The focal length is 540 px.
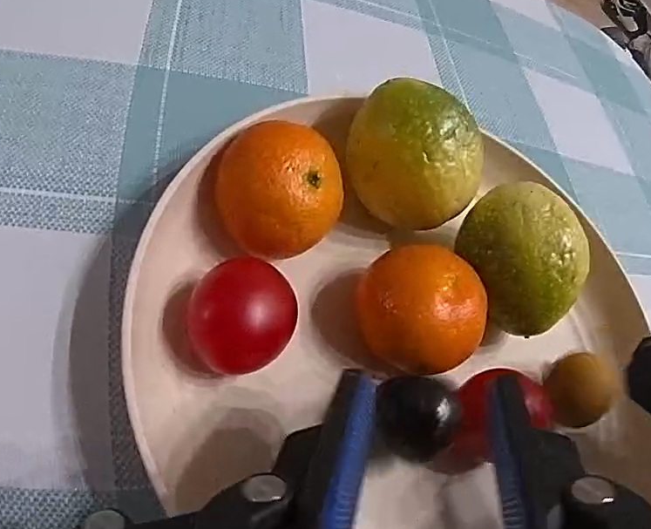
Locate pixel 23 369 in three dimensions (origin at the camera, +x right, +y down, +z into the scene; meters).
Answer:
(-0.099, 0.033, 0.150)

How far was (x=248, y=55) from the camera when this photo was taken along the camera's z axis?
0.25 m

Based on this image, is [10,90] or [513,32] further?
[513,32]

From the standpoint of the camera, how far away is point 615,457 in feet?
0.67

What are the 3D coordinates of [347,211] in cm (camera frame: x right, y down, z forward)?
(0.9, -2.2, 22.1)

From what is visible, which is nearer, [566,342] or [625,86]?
[566,342]

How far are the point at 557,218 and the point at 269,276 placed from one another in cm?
11.1

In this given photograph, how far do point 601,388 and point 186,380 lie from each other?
0.495ft

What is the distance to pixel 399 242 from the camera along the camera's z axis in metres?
0.22

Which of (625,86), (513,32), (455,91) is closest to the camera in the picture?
(455,91)

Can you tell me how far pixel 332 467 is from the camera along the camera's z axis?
0.10 meters

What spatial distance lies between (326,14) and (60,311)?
0.22 m

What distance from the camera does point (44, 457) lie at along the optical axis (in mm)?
141

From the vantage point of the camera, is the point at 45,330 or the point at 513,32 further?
the point at 513,32

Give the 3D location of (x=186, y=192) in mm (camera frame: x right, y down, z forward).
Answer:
(-46, -23, 172)

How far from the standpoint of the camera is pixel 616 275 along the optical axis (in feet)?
0.77

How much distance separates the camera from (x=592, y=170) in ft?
1.08

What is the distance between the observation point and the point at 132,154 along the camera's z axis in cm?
20.2

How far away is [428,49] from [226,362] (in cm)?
24.6

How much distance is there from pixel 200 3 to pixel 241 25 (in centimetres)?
2.7

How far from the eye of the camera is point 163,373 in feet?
0.52

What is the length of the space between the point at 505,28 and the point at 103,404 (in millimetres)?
381

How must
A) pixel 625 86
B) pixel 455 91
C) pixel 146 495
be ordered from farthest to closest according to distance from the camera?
pixel 625 86 → pixel 455 91 → pixel 146 495
